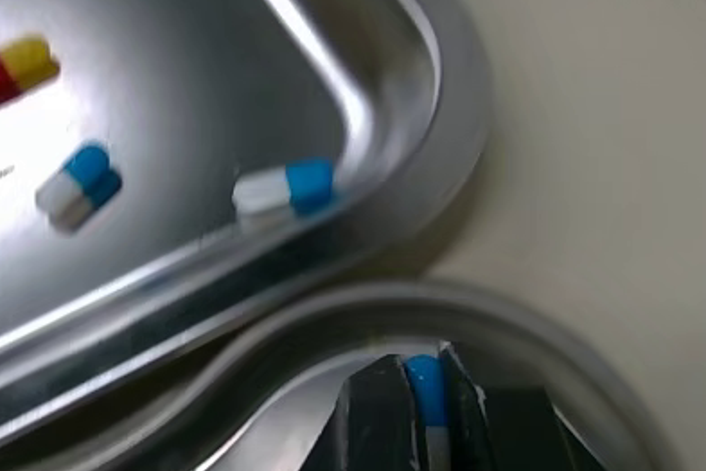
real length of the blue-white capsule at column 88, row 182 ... 2 cm
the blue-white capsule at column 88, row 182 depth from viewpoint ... 16 cm
